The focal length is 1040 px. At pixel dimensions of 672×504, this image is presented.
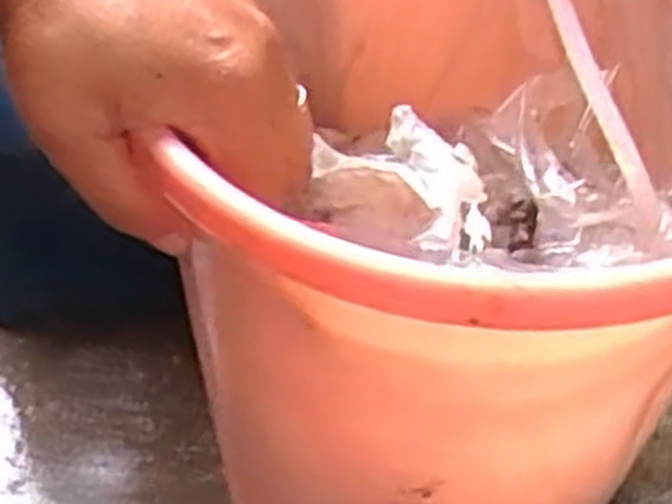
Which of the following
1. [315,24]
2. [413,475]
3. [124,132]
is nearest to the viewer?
[124,132]

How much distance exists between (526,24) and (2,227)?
27.0cm

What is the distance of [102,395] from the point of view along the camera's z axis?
557 millimetres

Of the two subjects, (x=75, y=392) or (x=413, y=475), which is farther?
(x=75, y=392)

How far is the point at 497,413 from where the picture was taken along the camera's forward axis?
0.324 meters

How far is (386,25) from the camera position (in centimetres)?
47.1

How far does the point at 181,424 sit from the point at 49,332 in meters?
0.093

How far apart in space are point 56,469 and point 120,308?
8.8 centimetres

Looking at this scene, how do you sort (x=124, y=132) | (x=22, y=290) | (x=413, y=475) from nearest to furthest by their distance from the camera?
(x=124, y=132) < (x=413, y=475) < (x=22, y=290)

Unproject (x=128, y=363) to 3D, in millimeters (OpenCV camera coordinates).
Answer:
(-113, 61, 567)

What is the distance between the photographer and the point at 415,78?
0.486 m

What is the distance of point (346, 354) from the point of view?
316 millimetres

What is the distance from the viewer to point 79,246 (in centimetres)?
50.7

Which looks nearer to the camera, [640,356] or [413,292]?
[413,292]

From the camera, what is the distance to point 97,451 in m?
0.536

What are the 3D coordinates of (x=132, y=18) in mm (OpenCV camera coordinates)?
(-57, -65, 294)

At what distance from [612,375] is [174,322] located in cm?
27.5

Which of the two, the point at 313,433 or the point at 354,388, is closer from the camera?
the point at 354,388

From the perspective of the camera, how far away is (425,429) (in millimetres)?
335

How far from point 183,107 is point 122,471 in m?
0.282

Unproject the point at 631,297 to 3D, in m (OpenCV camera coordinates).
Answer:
(0.076, 0.012, 0.267)

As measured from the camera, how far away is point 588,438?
1.135ft
